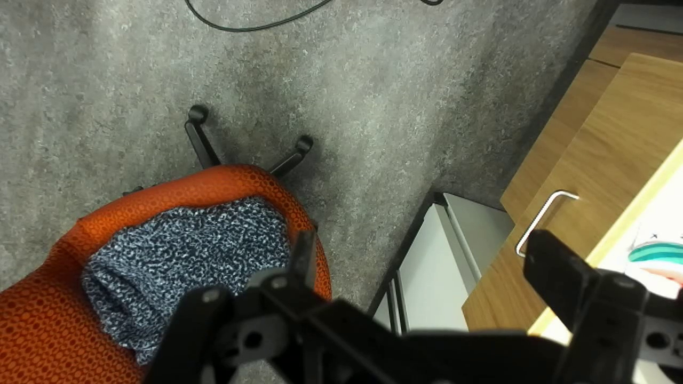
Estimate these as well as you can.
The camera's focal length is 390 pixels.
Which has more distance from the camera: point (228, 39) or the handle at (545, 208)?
point (228, 39)
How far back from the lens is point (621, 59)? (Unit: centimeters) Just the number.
90.7
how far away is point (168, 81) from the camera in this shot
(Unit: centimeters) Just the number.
125.0
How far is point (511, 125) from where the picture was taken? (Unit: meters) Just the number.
1.250
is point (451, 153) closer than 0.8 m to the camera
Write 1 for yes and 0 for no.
0
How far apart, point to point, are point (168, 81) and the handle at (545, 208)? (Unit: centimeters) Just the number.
117.0
